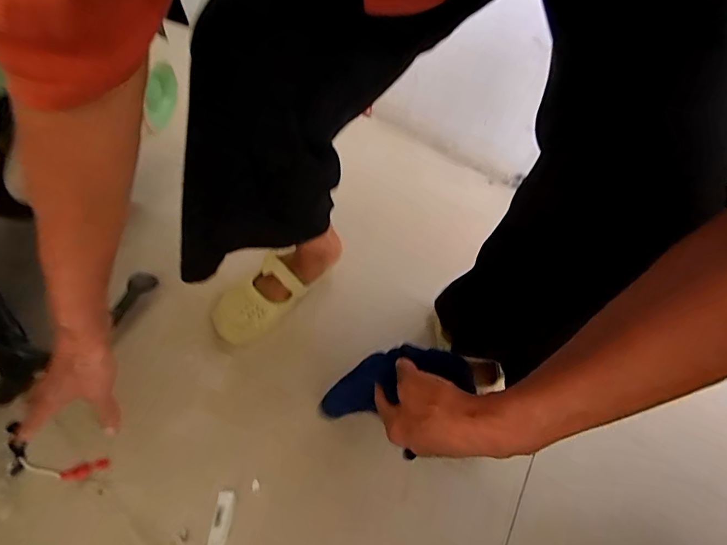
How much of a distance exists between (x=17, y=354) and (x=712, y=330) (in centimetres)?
68.8

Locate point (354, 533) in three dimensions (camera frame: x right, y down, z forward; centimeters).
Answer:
(-1.3, 33.1, 54.0)

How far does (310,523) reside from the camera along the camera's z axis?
547 mm

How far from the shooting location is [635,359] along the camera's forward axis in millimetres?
241

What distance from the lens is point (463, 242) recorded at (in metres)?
1.06

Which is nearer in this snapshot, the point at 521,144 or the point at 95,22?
the point at 95,22

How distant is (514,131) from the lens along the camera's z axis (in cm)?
102.3

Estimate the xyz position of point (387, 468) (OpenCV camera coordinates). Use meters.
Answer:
(0.032, 0.273, 0.590)

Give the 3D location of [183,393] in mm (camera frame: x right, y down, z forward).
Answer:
(-311, 206, 687)

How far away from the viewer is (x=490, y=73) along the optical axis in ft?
3.40

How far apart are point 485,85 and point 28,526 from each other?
119.0cm

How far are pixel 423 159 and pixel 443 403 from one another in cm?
90.2

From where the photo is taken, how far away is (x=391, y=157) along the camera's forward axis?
111.5 cm

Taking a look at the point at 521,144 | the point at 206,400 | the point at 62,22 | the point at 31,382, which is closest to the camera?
the point at 62,22

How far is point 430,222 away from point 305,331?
437 millimetres

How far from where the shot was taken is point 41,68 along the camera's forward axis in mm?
206

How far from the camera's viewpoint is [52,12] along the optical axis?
6.86 inches

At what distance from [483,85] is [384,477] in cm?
94.1

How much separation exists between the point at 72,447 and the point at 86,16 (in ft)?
1.79

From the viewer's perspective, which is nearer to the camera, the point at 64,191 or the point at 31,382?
the point at 64,191

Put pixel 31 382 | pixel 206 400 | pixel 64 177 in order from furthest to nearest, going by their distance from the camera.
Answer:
pixel 206 400 > pixel 31 382 > pixel 64 177

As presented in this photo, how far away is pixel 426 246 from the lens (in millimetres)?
1088

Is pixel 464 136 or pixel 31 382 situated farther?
pixel 464 136
